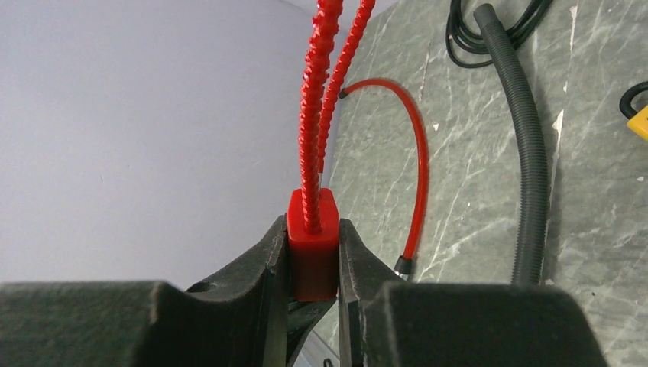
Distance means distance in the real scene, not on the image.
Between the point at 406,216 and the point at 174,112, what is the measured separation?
1.613 ft

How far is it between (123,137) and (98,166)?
0.069 m

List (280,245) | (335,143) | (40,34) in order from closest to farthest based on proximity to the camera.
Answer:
(280,245) < (40,34) < (335,143)

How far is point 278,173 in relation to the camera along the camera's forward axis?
2.485ft

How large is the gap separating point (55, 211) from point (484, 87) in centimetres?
72.9

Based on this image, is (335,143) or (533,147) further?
(335,143)

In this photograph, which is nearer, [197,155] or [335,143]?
[197,155]

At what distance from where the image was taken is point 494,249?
386 millimetres

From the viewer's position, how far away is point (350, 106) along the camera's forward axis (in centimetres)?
75.3

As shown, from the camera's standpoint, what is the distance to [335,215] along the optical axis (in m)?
0.123

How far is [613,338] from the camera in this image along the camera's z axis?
277 mm

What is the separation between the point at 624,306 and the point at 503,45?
11.48 inches

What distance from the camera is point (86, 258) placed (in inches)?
23.76

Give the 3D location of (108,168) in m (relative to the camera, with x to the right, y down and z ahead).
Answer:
(-0.412, -0.025, 0.613)

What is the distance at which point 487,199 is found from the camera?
0.403 metres

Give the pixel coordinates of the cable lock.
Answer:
(311,256)

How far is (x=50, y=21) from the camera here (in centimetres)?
56.7

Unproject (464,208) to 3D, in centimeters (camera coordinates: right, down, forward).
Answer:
(17.5, 3.4, 43.2)
